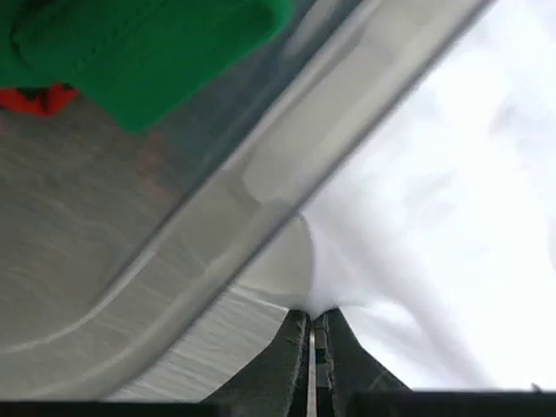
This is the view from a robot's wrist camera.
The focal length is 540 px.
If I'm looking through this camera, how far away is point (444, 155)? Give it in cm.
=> 20.9 cm
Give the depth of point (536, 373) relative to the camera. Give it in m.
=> 0.261 m
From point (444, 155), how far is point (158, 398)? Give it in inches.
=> 6.0 in
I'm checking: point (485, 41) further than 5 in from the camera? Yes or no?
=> yes
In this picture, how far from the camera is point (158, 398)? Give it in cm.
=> 22.2 cm
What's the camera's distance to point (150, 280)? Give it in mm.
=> 201 mm
